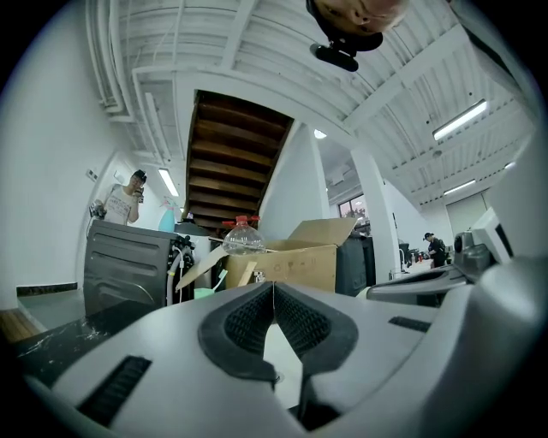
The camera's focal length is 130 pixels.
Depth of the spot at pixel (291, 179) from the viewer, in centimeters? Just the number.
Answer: 161.7
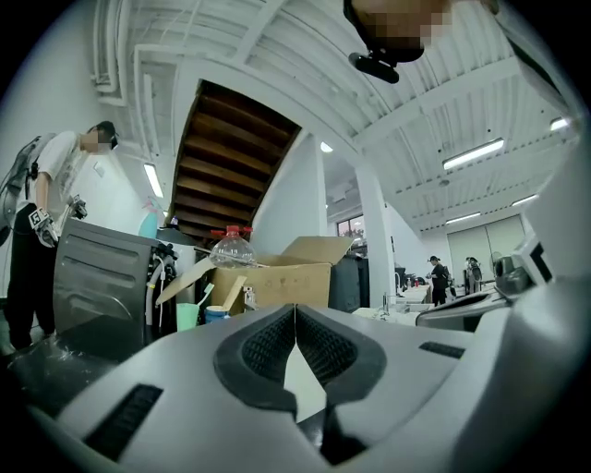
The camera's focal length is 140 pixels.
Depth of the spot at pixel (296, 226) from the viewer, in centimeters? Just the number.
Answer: 137.9
